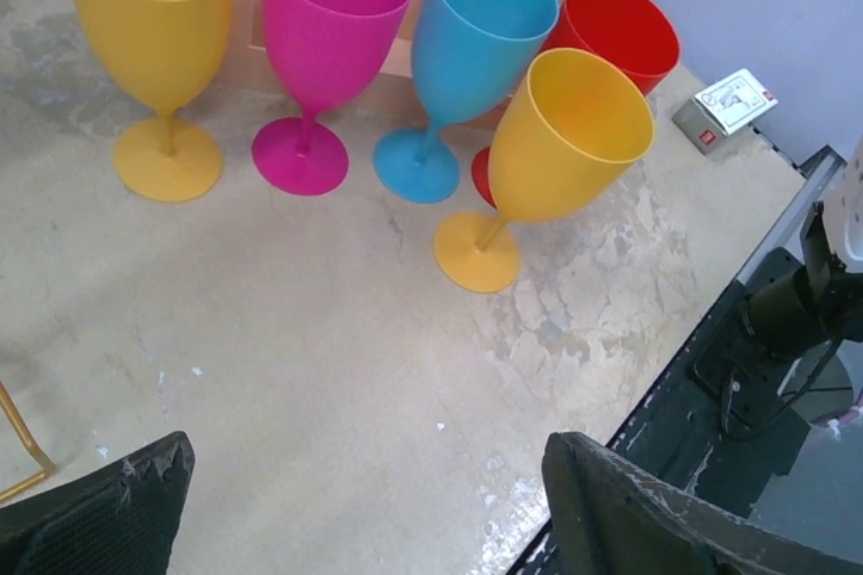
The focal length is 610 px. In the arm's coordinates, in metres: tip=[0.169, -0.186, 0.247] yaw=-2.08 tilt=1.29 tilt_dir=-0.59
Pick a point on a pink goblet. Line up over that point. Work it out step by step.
Pink goblet: pixel (330, 35)
Spot straight below the gripper: (286, 553)
Offset right in the picture ≈ -0.014 m (measured parallel to the ground, though from here the point appears right of the landing spot)
Offset up in the picture ≈ 0.247 m
Picture right, in the arm's axes = (cos(yaw), sin(yaw)) = (cos(-2.08), sin(-2.08)) = (-0.487, -0.873)
Picture up, in the arm's axes = (-sin(yaw), cos(yaw)) = (0.873, -0.487)
Move = offset right × picture right + offset up × picture up = -0.014 × (-0.487, -0.873) + 0.247 × (0.873, -0.487) = (0.222, -0.108) m
New position = tip + move = (0.169, -0.186) + (0.222, -0.108) = (0.391, -0.294) m
Length of the move = √(0.222² + (-0.108)²) = 0.247 m
Lined up already (within 0.02 m)? 0.247 ≥ 0.02, so no
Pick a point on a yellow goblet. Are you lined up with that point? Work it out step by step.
Yellow goblet: pixel (545, 176)
Spot straight below the gripper: (286, 553)
Offset right in the picture ≈ 0.116 m
Offset up in the picture ≈ 0.196 m
Picture right, in the arm's axes = (cos(yaw), sin(yaw)) = (cos(-2.08), sin(-2.08)) = (-0.487, -0.873)
Picture up, in the arm's axes = (-sin(yaw), cos(yaw)) = (0.873, -0.487)
Move = offset right × picture right + offset up × picture up = 0.116 × (-0.487, -0.873) + 0.196 × (0.873, -0.487) = (0.115, -0.197) m
New position = tip + move = (0.169, -0.186) + (0.115, -0.197) = (0.284, -0.383) m
Length of the move = √(0.115² + (-0.197)²) = 0.228 m
Lined up (within 0.02 m)? 0.228 ≥ 0.02, so no
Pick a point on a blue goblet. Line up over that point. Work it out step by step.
Blue goblet: pixel (479, 38)
Spot straight below the gripper: (286, 553)
Offset right in the picture ≈ 0.069 m
Offset up in the picture ≈ 0.263 m
Picture right, in the arm's axes = (cos(yaw), sin(yaw)) = (cos(-2.08), sin(-2.08)) = (-0.487, -0.873)
Picture up, in the arm's axes = (-sin(yaw), cos(yaw)) = (0.873, -0.487)
Move = offset right × picture right + offset up × picture up = 0.069 × (-0.487, -0.873) + 0.263 × (0.873, -0.487) = (0.196, -0.188) m
New position = tip + move = (0.169, -0.186) + (0.196, -0.188) = (0.365, -0.374) m
Length of the move = √(0.196² + (-0.188)²) = 0.272 m
Lined up already (within 0.02 m)? 0.272 ≥ 0.02, so no
